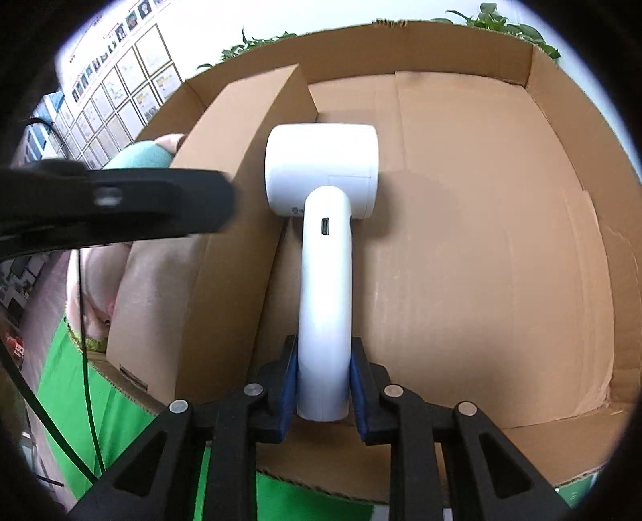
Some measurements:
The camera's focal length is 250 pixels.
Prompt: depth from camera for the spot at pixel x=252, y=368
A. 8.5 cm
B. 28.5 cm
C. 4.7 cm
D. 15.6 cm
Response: D

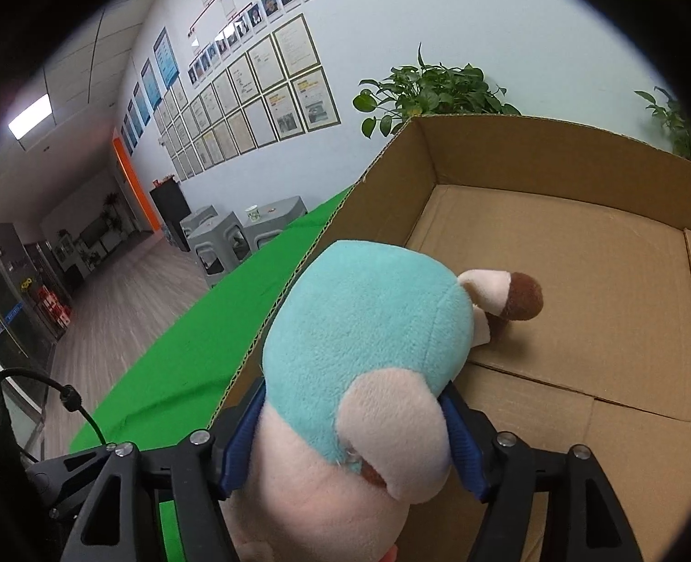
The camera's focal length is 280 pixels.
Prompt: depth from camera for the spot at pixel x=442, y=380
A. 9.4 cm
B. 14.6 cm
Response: A

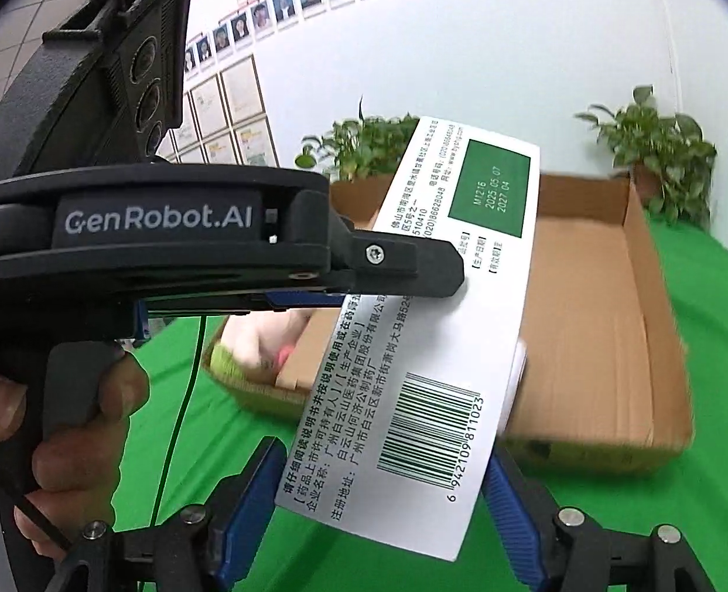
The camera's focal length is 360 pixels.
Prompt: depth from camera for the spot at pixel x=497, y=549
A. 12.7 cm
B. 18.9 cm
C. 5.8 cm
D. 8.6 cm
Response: B

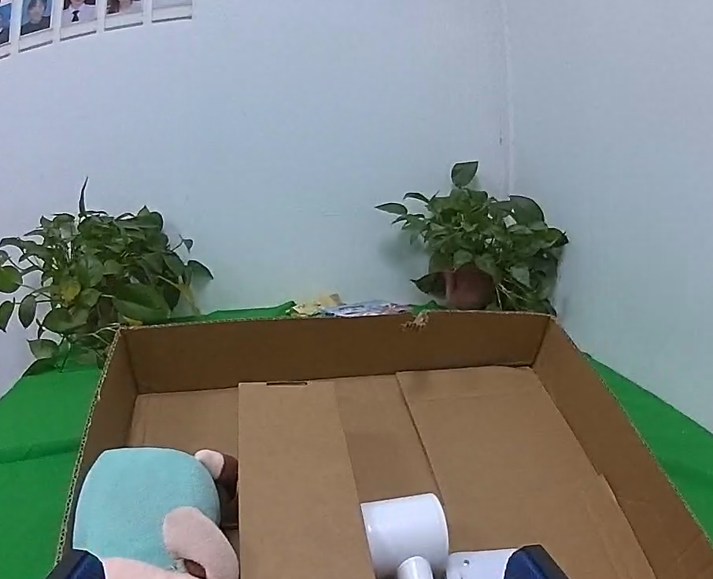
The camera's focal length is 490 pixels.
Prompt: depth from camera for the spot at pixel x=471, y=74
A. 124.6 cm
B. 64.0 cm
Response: A

